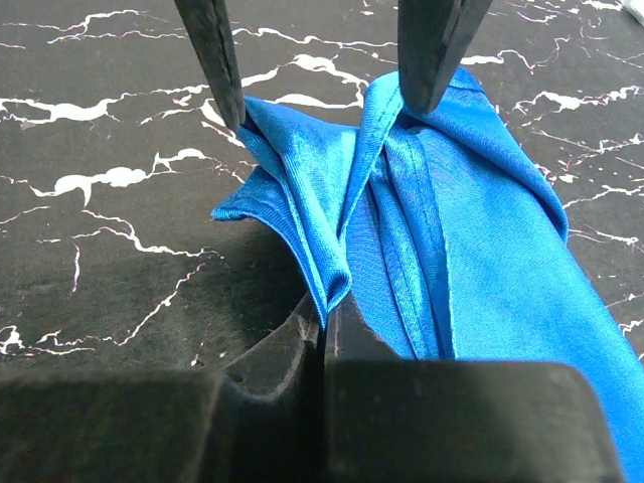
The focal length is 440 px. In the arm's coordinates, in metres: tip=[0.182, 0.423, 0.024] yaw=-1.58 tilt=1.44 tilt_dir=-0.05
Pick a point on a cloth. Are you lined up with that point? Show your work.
Cloth: at (410, 205)
Spot straight below the gripper: (326, 297)
Error right in the image ≈ 0.028 m
Error up in the image ≈ 0.035 m
Image right, in the arm's axes = (cos(yaw), sin(yaw)) = (cos(-1.58), sin(-1.58)) = (-0.009, -1.000)
Image up, in the arm's axes = (-sin(yaw), cos(yaw)) = (1.000, -0.009)
Move = error right × image right + error up × image up = 0.028 × (-0.009, -1.000) + 0.035 × (1.000, -0.009) = (0.035, -0.028) m
Target = tip + move = (0.182, 0.423) + (0.035, -0.028) = (0.217, 0.395) m
Length of the move = √(0.035² + (-0.028)²) = 0.045 m
Lined up (within 0.02 m)? 0.045 ≥ 0.02, so no
